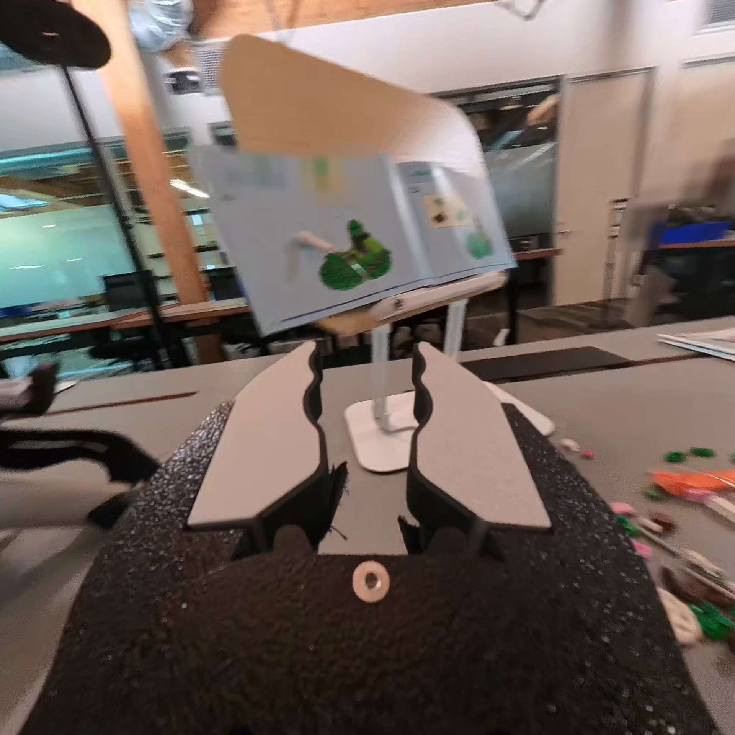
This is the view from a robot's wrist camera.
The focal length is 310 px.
The spot at 186,249 to the open instruction booklet at 342,238, how far?
[A] 12.4 m
[B] 2.6 m
[C] 27.1 m
[D] 5.7 m

B

Kindly provide the distance between the spot at 492,238 and the spot at 620,117.
[A] 2.4 m
[B] 4.7 m

B

Between the spot at 530,52 and the open instruction booklet at 342,238, which is nearer the lens?
[A] the open instruction booklet at 342,238
[B] the spot at 530,52

A

Report the depth difference of the spot at 620,117 with respect to the spot at 186,249.
[A] 0.5 m
[B] 1.0 m
[C] 2.1 m

B

which one closer to camera, the spot at 725,670 or the spot at 706,283?
[A] the spot at 706,283
[B] the spot at 725,670

B

Can you estimate how far the spot at 530,52 is from the spot at 706,283?
[A] 10.7 m
[B] 5.6 m
[C] 2.9 m
[D] 20.7 m

C

Depth reading at the spot at 402,258?
[A] 0.4 m
[B] 0.2 m
[C] 0.3 m

C

